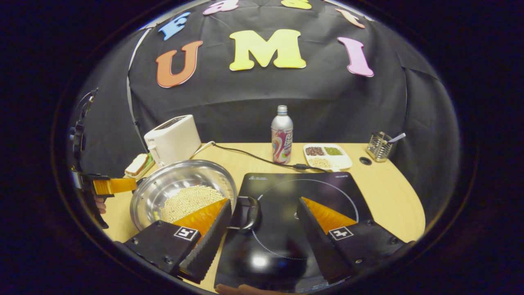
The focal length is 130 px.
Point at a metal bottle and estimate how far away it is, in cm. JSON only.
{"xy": [282, 135], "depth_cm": 37.7}
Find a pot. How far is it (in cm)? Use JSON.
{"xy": [175, 184], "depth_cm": 29.5}
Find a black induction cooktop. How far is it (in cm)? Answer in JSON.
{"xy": [310, 191], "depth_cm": 26.4}
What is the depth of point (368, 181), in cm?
29.2
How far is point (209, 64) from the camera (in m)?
0.465
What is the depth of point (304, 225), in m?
0.109
